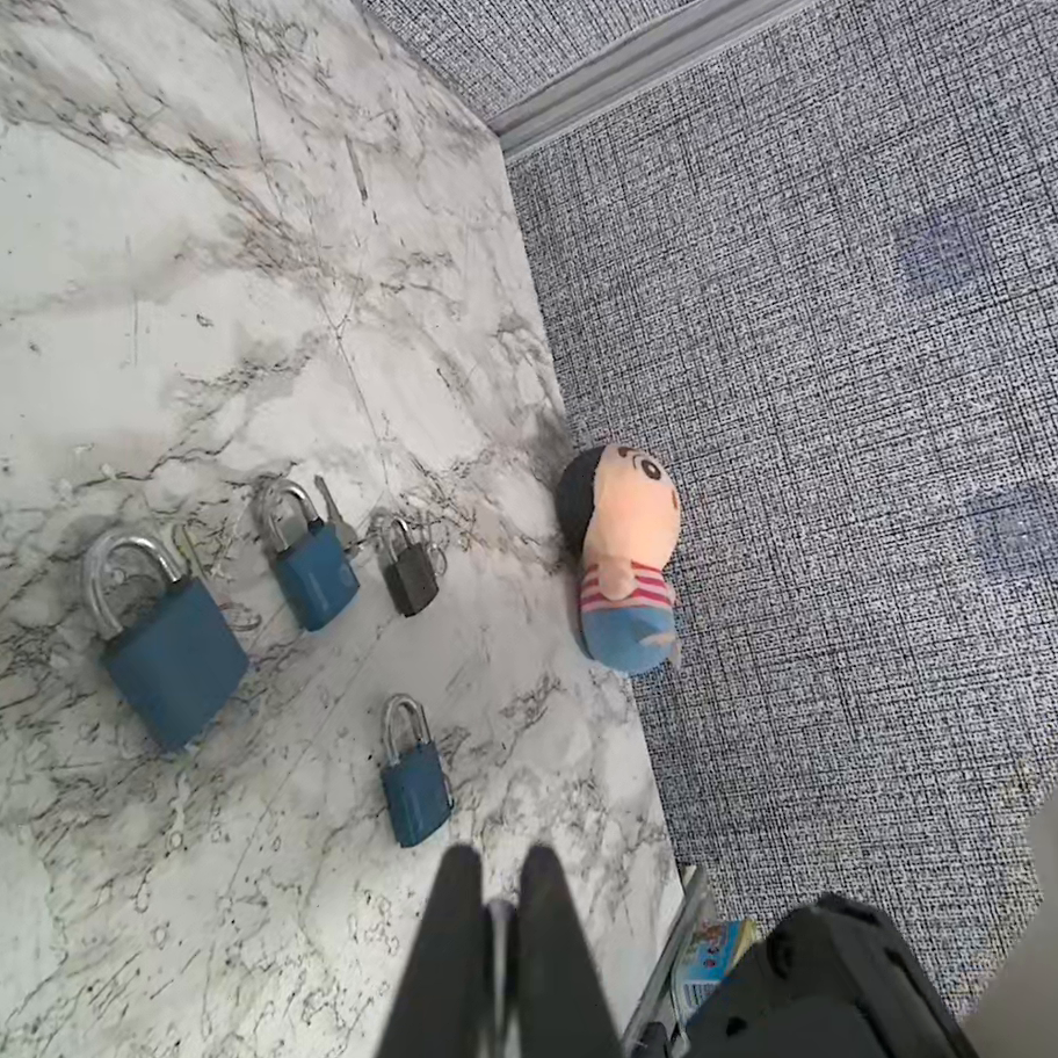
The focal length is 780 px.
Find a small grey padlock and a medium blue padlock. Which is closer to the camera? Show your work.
Small grey padlock: pixel (412, 579), depth ≈ 42.3 cm
Medium blue padlock: pixel (312, 579), depth ≈ 34.7 cm
Comparison: 34.7 < 42.3
Answer: medium blue padlock
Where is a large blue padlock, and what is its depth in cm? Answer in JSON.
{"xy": [178, 654], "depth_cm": 27.1}
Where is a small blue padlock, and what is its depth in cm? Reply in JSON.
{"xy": [415, 792], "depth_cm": 37.0}
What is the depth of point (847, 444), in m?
0.705
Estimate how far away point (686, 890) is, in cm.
70.5
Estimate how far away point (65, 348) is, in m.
0.284
